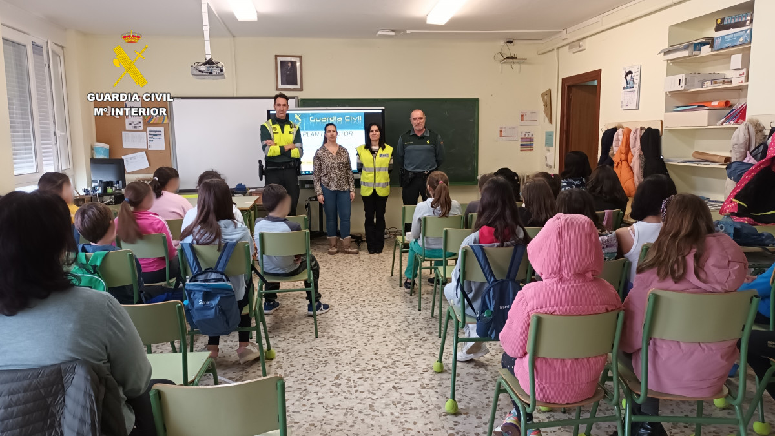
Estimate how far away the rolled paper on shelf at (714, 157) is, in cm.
454.7
